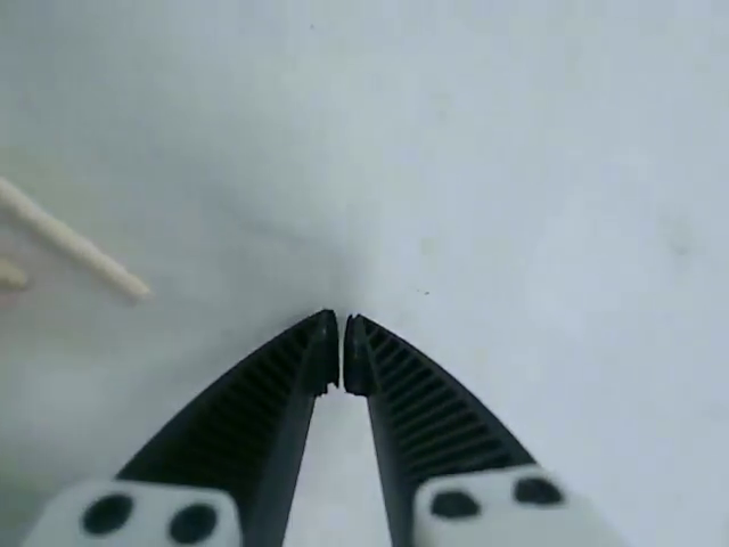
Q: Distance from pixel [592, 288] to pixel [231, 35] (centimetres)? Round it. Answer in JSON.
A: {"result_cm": 12}
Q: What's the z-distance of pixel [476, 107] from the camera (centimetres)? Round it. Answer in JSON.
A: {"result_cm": 14}
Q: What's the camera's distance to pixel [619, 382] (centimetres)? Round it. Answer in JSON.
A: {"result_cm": 17}
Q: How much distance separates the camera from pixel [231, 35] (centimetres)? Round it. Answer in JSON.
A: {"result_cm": 12}
